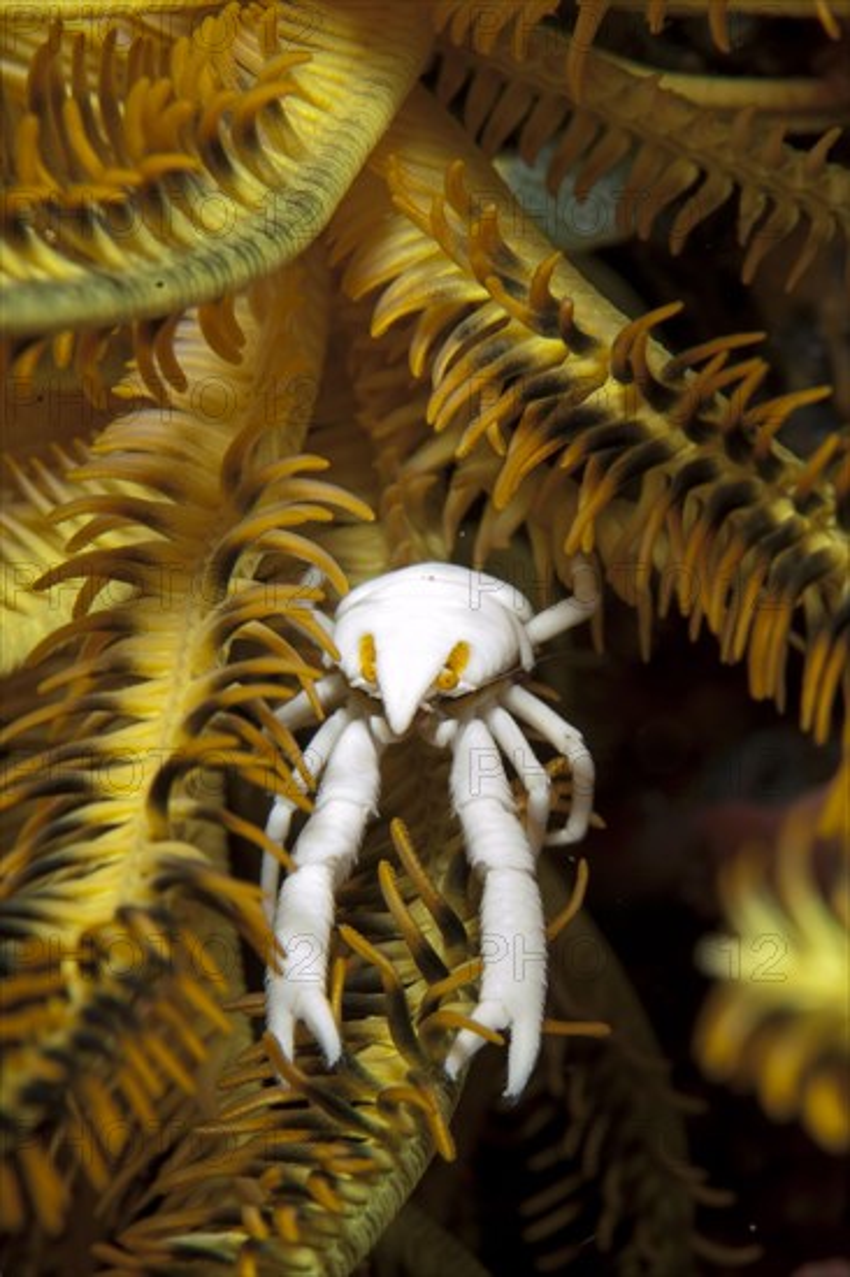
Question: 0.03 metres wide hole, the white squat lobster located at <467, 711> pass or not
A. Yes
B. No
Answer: A

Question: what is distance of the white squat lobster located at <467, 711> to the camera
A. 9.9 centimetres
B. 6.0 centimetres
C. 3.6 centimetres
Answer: A

